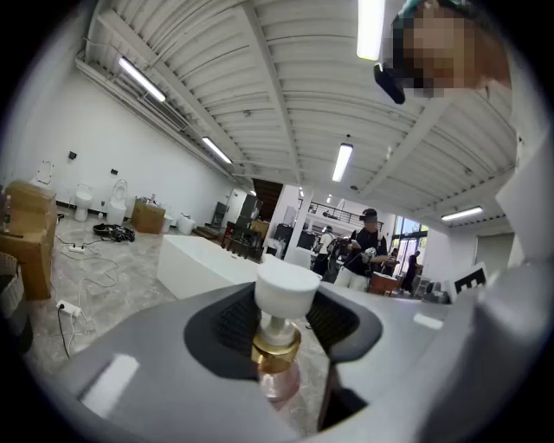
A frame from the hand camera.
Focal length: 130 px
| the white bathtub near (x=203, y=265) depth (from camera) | 104.9 centimetres |
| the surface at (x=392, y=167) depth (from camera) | 172.8 centimetres |
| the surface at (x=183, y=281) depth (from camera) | 110.8 centimetres |
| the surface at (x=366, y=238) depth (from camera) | 142.0 centimetres |
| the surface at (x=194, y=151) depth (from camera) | 316.0 centimetres |
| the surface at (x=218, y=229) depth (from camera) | 516.9 centimetres |
